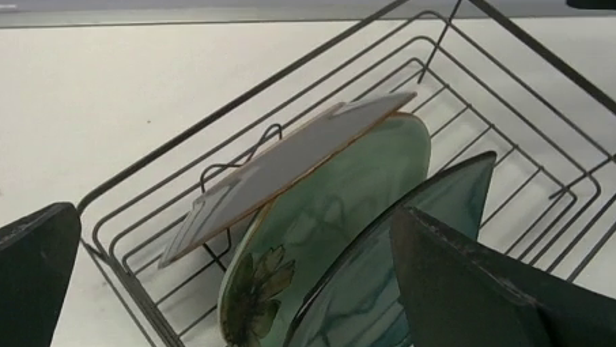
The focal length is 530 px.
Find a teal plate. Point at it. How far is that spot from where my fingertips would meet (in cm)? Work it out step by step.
Where the fingertips would meet: pixel (234, 215), depth ~ 14.9 cm
Teal plate: pixel (301, 233), depth ~ 35.3 cm
Ahead = object depth - fingertip depth = 35.3 - 14.9 = 20.4 cm
Right of the fingertips ~ 3.7 cm
Down from the fingertips ~ 3.5 cm
Straight-line distance = sqrt(ahead**2 + right**2 + down**2) = sqrt(20.4**2 + 3.7**2 + 3.5**2) = 21.0 cm
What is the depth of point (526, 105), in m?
0.563
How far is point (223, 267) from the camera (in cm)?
44.8
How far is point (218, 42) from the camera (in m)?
0.579
